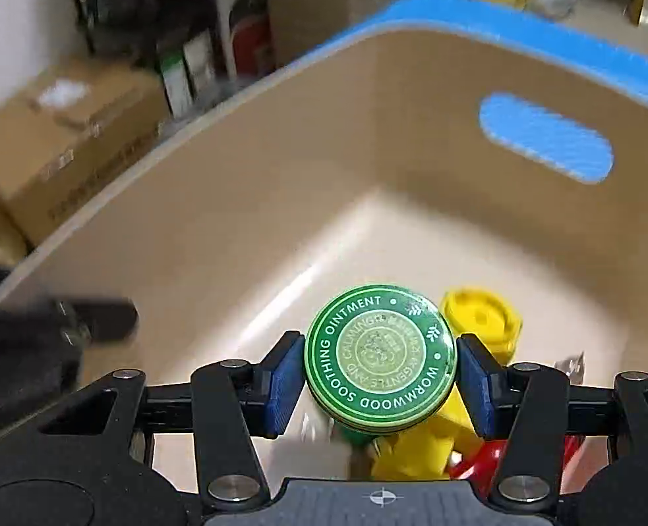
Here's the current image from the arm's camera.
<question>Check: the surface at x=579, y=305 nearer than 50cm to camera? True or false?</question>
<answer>True</answer>
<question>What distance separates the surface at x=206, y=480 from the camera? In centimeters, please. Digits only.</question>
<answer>6.3</answer>
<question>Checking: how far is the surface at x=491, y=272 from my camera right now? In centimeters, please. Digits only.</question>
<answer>28.0</answer>
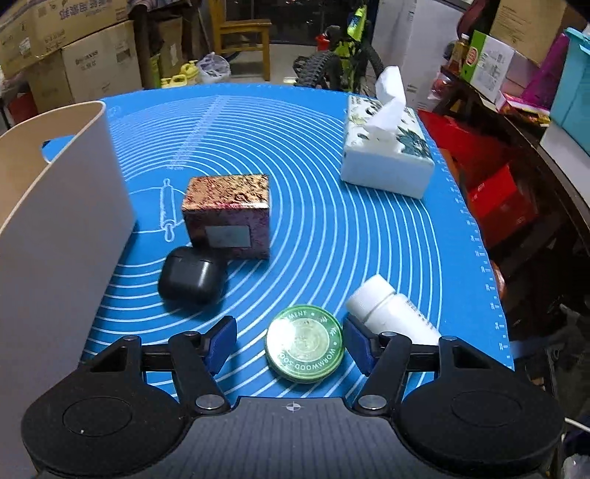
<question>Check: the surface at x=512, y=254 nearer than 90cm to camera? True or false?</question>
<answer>True</answer>
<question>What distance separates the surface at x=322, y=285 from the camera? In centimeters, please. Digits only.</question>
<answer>20.3</answer>
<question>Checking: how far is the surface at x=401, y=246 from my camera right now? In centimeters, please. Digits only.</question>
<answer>23.0</answer>
